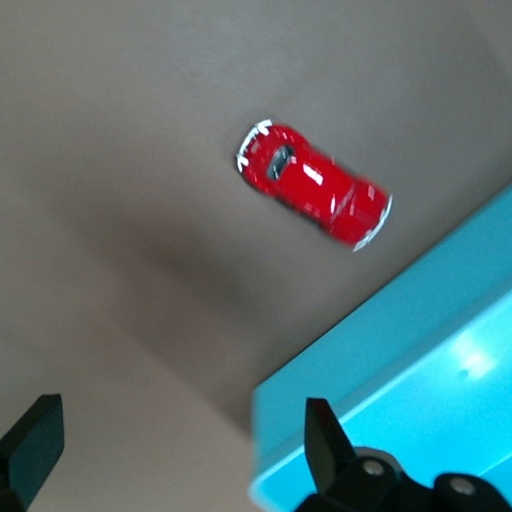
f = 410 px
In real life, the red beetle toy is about 4.5 in long.
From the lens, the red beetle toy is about 10.7 in away.
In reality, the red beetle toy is 1.7 in wide.
